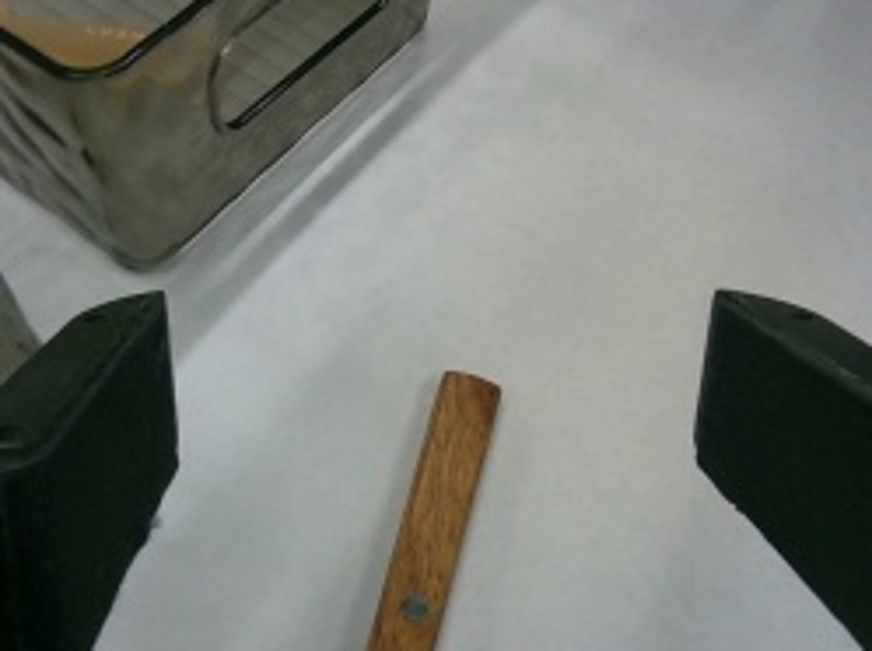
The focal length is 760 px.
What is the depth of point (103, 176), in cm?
18.3
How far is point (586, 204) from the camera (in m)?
0.247
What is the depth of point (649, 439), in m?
0.205
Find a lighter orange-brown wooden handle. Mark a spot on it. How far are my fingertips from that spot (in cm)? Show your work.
Where the fingertips would meet: pixel (442, 335), depth: about 11.4 cm
Lighter orange-brown wooden handle: pixel (428, 554), depth: about 17.4 cm
Ahead = object depth - fingertip depth = 17.4 - 11.4 = 6.0 cm
Right of the fingertips: about 0.2 cm
Down from the fingertips: about 5.4 cm
Total distance = sqrt(ahead^2 + right^2 + down^2) = sqrt(6.0^2 + 0.2^2 + 5.4^2) = 8.1 cm
